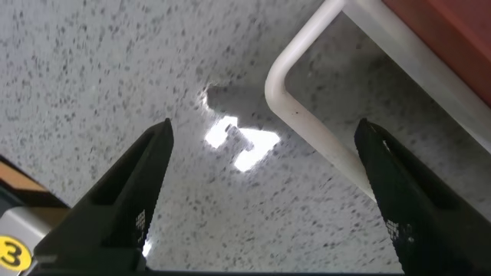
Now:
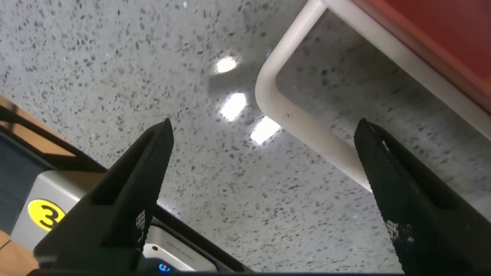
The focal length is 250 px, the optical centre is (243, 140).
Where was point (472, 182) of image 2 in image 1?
hidden
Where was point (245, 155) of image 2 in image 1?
[205, 208]
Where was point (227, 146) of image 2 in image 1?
[190, 200]
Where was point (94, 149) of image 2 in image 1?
[66, 193]
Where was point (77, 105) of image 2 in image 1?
[54, 153]
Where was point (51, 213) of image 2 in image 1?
[13, 250]
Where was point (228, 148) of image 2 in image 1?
[190, 201]
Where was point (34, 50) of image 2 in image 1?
[19, 104]
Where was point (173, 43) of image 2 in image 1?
[145, 110]
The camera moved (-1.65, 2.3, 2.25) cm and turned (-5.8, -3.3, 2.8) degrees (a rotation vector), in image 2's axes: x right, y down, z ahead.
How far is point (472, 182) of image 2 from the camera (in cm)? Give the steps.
Match in image 1: hidden, so can't triangulate
Depth ≈ 14.7 cm
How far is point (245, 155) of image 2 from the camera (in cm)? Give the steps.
Match in image 1: (205, 208)
Lens distortion: small
With the camera's turn undone = (205, 208) rotated by (5.8, 3.3, -2.8) degrees = (223, 182)
Shift in y = 182 − 155 = 27 px
Pixels from centre = 182 − 140 = 42 px
Depth = (focal length × move down − pixels from centre × move ahead) ÷ shift = (250 × 2.3 − 42 × 2.25) ÷ 27 = (575 − 94.5) ÷ 27 = 480.5 ÷ 27 = 17.8 cm
